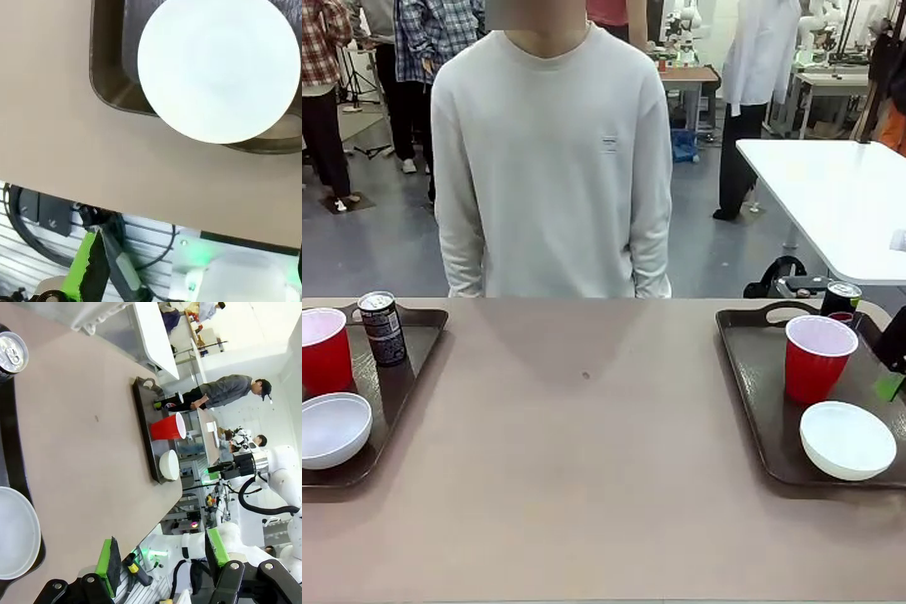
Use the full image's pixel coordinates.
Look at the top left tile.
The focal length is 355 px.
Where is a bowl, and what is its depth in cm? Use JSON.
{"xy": [219, 62], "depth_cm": 23.7}
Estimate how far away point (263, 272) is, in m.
0.50
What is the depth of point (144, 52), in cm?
24.3
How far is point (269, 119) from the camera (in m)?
0.24
